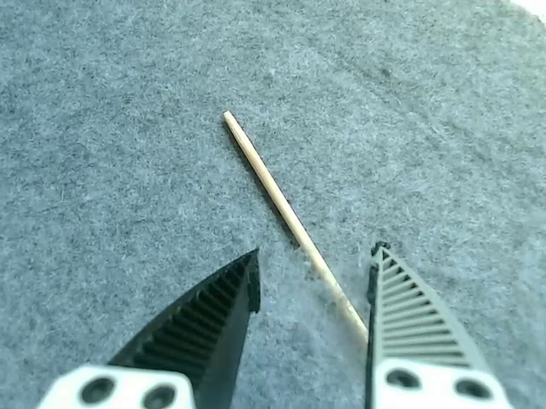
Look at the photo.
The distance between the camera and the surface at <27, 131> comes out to 0.20 m.
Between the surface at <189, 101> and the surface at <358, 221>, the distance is 0.11 m.
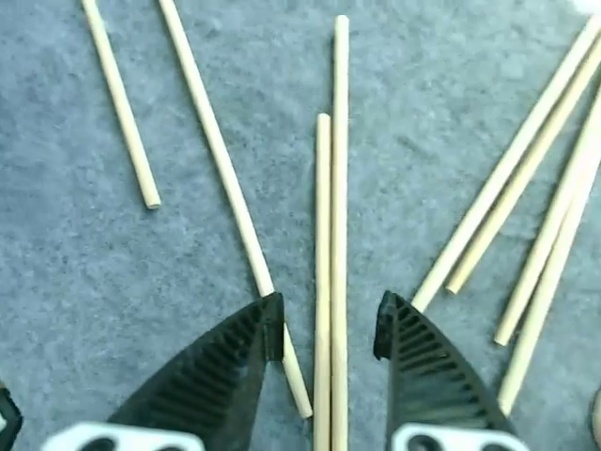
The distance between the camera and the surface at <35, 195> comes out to 0.17 m.
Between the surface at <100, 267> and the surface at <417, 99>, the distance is 0.15 m.
